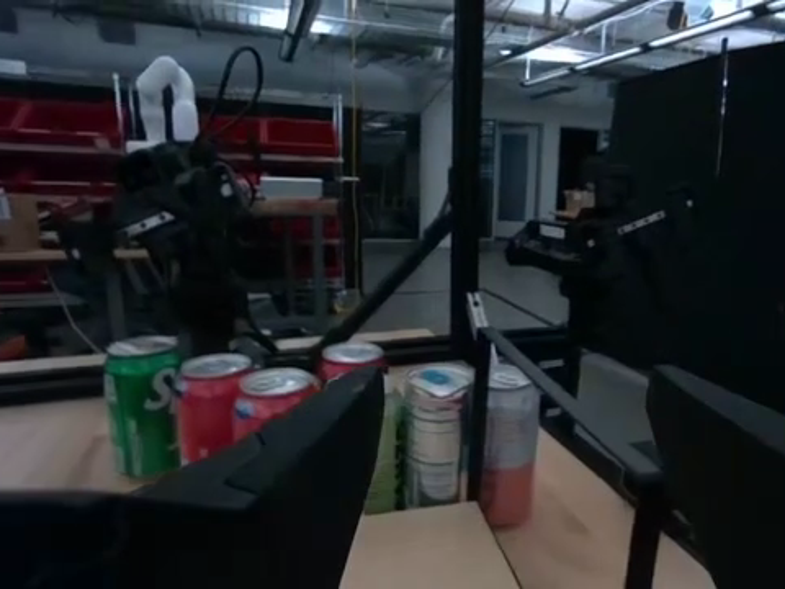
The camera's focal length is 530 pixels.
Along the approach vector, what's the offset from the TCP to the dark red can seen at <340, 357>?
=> Still 33.0 cm.
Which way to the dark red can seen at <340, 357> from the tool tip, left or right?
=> Pretty sure it's left.
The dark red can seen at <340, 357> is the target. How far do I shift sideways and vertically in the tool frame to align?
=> Shift 13.0 cm to the left and 15.4 cm down.
